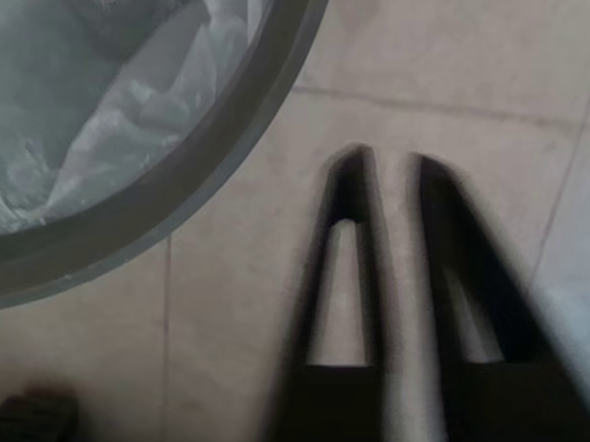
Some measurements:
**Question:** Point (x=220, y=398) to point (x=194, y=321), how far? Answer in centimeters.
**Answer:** 9cm.

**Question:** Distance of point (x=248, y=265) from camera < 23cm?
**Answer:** Nope.

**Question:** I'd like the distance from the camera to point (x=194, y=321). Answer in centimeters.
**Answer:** 55cm.

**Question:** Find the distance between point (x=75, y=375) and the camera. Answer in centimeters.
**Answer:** 58cm.

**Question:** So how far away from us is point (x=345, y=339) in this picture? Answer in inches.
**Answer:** 22in.

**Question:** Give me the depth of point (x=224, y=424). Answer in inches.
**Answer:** 24in.

